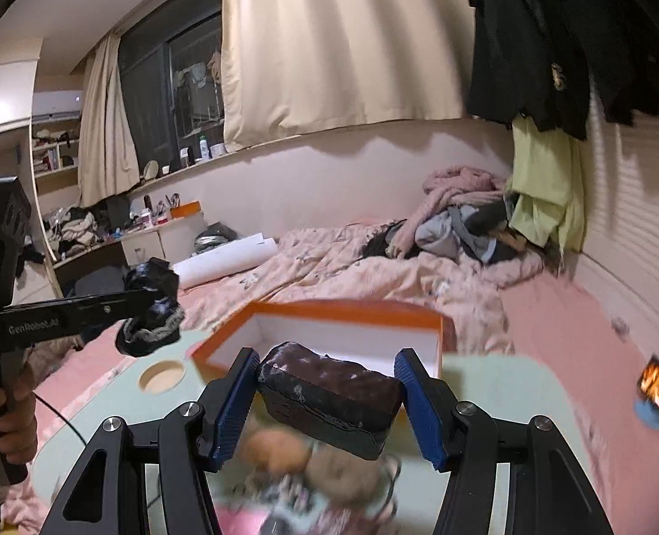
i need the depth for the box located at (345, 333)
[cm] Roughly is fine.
around 33 centimeters
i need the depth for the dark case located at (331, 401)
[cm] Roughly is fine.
around 10 centimeters
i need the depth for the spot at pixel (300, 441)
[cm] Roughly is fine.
around 20 centimeters
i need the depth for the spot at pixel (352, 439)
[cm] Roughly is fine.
around 9 centimeters
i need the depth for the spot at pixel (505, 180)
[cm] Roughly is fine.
around 101 centimeters
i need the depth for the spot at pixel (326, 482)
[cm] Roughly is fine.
around 17 centimeters
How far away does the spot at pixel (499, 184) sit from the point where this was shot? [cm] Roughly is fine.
around 98 centimeters
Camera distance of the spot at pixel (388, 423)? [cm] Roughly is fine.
around 9 centimeters
